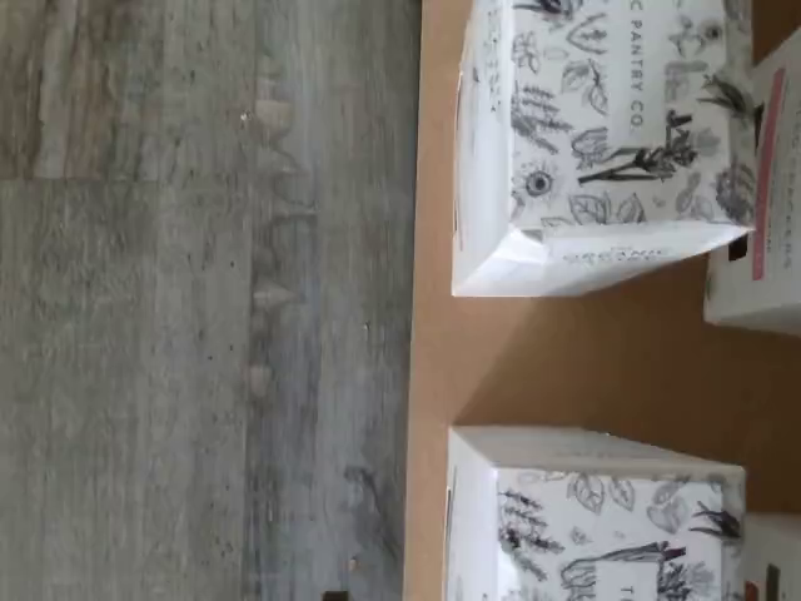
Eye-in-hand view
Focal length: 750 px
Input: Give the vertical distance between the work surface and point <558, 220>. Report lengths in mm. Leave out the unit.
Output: 185
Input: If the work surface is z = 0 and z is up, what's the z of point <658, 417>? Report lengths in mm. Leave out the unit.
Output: 0
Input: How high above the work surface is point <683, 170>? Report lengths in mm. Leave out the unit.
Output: 187
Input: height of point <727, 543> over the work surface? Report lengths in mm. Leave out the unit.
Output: 187
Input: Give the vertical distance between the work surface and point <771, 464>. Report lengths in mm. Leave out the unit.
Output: 0
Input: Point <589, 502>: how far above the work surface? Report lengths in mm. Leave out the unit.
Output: 188
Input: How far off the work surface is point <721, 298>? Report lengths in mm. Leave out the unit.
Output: 21
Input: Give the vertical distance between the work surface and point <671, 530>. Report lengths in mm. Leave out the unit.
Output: 188
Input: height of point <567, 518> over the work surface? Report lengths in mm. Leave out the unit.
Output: 188
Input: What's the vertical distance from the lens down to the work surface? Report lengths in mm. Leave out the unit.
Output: 377
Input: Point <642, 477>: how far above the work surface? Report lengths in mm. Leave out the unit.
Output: 188
